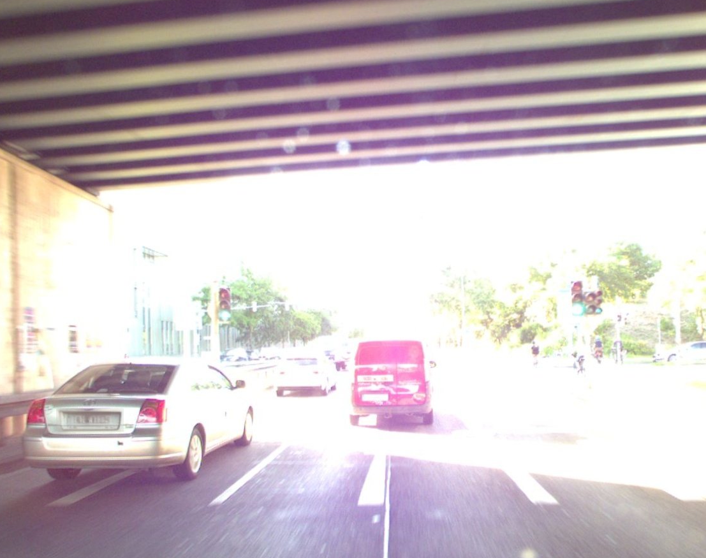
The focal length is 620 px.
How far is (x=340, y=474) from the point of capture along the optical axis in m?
7.39

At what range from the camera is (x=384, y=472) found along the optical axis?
747 cm

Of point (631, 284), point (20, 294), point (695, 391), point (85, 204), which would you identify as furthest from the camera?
point (631, 284)

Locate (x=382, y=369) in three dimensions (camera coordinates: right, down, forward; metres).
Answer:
(0.62, 1.77, 11.85)

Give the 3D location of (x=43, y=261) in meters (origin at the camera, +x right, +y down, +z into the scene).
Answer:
(-5.63, -0.26, 11.88)

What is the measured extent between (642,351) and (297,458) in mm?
53186

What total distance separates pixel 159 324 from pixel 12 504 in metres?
64.7

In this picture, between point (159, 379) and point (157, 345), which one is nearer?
point (159, 379)

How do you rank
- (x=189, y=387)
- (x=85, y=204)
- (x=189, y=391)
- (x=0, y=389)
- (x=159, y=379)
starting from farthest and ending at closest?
1. (x=85, y=204)
2. (x=0, y=389)
3. (x=189, y=387)
4. (x=189, y=391)
5. (x=159, y=379)

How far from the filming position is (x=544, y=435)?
33.5 ft

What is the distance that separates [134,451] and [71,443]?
657mm

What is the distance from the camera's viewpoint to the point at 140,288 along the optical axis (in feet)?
212

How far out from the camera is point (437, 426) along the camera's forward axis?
11718 millimetres

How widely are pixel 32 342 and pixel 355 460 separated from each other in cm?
650

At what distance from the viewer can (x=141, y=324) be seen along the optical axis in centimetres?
6416

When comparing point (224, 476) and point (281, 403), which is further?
point (281, 403)

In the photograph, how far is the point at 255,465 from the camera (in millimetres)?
8067

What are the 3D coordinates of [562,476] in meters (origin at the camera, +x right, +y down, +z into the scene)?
(2.47, 2.30, 6.91)

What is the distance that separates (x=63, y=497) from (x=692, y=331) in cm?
6158

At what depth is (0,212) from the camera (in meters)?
10.8

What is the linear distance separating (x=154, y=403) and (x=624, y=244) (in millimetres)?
78753

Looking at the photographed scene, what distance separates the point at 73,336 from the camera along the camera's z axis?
12.7 metres
